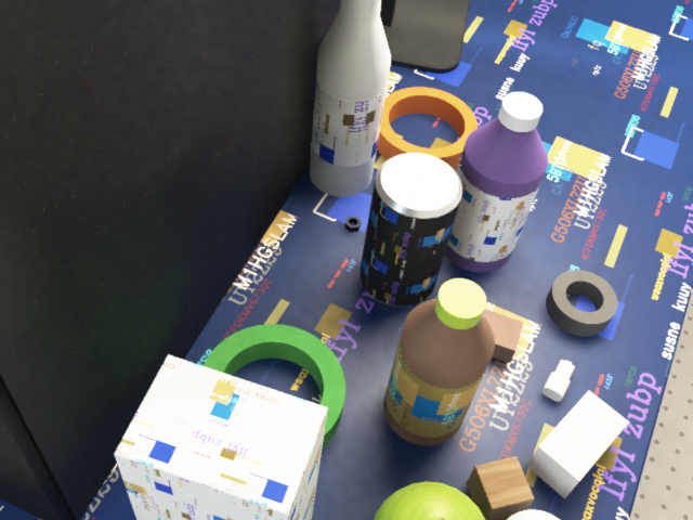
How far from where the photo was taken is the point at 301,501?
16.97 inches

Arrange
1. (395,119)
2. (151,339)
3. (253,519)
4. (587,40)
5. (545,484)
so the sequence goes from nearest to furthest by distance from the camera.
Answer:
(253,519) → (151,339) → (545,484) → (395,119) → (587,40)

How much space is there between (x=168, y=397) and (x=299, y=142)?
1.111ft

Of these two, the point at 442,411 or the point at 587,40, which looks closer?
the point at 442,411

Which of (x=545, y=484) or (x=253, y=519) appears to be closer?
(x=253, y=519)

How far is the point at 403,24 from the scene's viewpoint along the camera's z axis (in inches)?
35.08

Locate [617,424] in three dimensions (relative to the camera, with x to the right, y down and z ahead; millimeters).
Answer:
(198, 120, 579)

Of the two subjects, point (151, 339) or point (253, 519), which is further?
point (151, 339)

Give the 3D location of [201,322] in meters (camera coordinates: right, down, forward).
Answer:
(-0.114, 0.049, 0.627)

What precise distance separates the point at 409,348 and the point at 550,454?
136 mm

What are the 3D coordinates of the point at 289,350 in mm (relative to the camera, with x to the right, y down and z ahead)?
(-44, 70, 614)

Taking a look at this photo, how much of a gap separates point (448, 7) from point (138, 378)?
23.31 inches

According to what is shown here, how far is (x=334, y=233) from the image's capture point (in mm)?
709

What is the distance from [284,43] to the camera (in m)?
0.573

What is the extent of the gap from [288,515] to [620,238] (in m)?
0.473

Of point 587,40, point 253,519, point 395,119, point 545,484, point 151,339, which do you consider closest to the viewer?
point 253,519

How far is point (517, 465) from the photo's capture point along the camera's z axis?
55.4cm

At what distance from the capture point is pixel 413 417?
0.564 meters

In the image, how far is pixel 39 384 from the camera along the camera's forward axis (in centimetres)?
41.4

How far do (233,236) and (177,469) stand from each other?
263 millimetres

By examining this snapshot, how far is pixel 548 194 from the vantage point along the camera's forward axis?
762 millimetres

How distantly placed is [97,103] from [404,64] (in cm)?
53.6

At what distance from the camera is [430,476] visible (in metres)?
0.577
